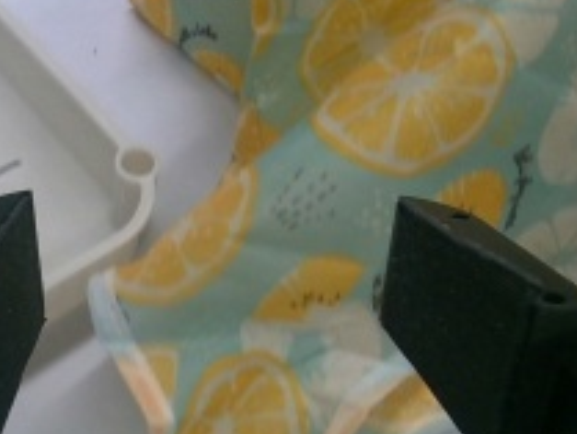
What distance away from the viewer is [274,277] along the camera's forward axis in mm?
160

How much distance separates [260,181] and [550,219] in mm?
104

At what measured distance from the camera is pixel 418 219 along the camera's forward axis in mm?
105

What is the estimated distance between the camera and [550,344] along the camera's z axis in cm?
8.2

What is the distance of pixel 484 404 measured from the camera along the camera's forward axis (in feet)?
0.290

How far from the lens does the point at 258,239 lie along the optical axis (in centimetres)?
15.6

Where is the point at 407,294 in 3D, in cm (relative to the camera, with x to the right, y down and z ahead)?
(2.0, 1.3, 10.7)

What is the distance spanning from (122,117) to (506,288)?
21.8cm

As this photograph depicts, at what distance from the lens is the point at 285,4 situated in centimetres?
20.5

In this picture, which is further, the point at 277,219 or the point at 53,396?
the point at 53,396

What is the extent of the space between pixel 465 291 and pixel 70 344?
15.9cm

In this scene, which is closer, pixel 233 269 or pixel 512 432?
pixel 512 432

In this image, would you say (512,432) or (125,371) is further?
(125,371)

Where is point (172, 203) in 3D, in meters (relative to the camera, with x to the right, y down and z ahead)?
(-0.050, -0.006, 0.252)

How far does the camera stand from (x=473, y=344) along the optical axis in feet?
0.300

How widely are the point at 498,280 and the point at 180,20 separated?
229mm

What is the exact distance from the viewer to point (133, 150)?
213 mm
